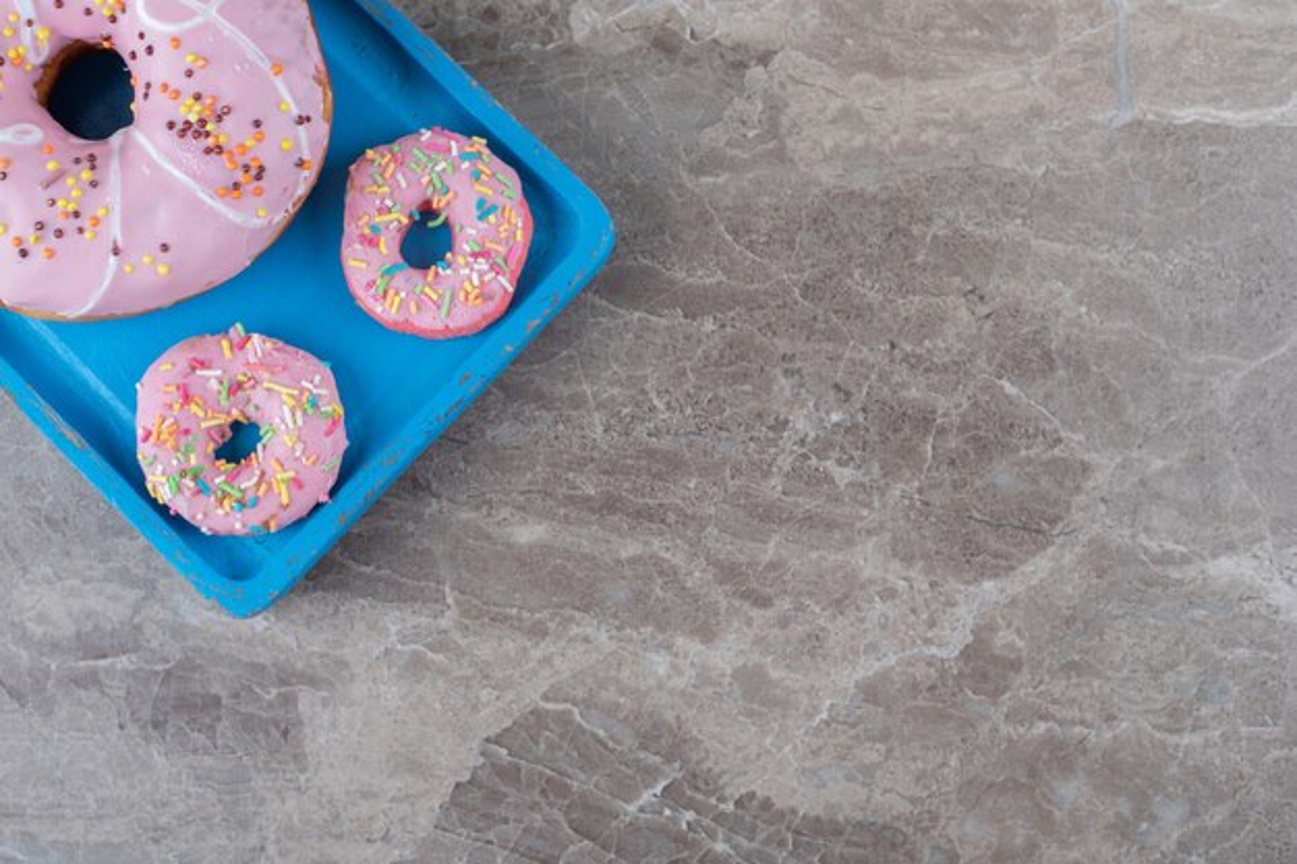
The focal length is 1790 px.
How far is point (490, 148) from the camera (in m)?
0.394
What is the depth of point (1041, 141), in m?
0.412
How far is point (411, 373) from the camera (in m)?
0.396
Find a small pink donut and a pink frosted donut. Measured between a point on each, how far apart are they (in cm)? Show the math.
Small pink donut: pixel (208, 423), depth ~ 38.2 cm
Pink frosted donut: pixel (471, 226), depth ~ 38.1 cm
Offset in the image plane ~ 7.0 cm
Depth offset = 38.2 - 38.1 = 0.1 cm
Total distance = sqrt(offset in the image plane**2 + depth offset**2) = sqrt(7.0**2 + 0.1**2) = 7.0 cm
